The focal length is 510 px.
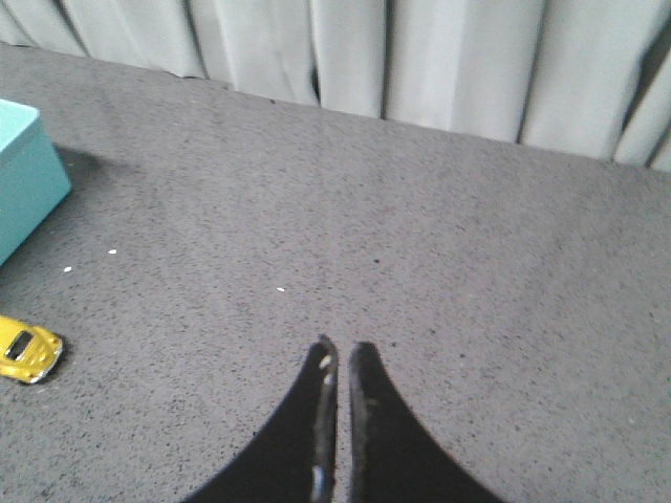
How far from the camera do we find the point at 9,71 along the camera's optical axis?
28.33 inches

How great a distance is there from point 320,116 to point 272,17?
13.4 cm

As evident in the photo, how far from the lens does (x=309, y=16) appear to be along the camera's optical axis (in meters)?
0.552

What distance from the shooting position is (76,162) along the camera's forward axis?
1.991 ft

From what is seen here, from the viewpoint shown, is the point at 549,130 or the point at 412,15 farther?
the point at 549,130

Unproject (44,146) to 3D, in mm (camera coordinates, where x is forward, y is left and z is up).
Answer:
(518, 295, 94)

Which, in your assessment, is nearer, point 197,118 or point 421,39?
point 421,39

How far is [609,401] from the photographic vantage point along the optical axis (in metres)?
0.421

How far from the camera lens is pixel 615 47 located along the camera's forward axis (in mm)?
491

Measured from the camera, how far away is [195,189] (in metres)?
0.577

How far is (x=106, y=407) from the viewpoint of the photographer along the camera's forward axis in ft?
1.401

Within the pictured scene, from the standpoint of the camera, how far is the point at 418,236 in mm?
530

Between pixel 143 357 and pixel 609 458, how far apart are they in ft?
1.274

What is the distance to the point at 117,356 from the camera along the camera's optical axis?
1.491 ft

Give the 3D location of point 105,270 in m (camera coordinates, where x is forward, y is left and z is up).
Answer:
(0.511, 0.232, -0.030)

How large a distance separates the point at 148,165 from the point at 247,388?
12.12 inches

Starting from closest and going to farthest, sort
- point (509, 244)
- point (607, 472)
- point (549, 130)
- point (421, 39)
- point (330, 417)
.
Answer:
point (330, 417) < point (607, 472) < point (509, 244) < point (421, 39) < point (549, 130)

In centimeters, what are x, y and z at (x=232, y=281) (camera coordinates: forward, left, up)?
(50.1, 10.5, -4.0)

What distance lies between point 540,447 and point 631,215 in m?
0.274

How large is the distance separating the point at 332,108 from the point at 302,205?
0.527 ft

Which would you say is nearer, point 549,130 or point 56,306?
point 56,306

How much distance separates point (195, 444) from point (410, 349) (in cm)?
19.3

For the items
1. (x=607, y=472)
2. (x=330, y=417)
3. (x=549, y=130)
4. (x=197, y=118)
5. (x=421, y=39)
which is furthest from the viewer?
(x=197, y=118)
